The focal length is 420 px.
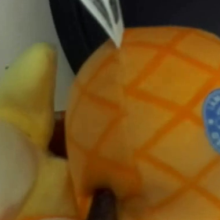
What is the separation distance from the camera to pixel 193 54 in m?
0.16

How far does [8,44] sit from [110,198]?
167 mm

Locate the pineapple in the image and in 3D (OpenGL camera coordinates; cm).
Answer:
(172, 152), at (2.2, -1.5, -14.8)

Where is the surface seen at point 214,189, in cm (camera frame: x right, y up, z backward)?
(3.8, -2.9, -14.9)

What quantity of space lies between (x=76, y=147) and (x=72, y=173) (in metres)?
0.01

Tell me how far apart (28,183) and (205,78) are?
0.08m

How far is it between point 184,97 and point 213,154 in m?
0.02

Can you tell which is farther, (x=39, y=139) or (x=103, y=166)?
(x=39, y=139)

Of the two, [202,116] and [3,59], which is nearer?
[202,116]

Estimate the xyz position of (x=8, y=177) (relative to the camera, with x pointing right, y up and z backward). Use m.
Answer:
(-0.038, -0.026, -0.163)

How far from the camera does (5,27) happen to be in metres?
0.28

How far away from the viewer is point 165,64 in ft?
0.51

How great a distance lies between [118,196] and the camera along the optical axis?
0.15m

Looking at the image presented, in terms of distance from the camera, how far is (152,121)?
0.491ft

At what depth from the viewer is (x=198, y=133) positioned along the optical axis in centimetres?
14.9

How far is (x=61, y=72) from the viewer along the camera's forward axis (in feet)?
0.93

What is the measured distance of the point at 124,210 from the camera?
0.15m
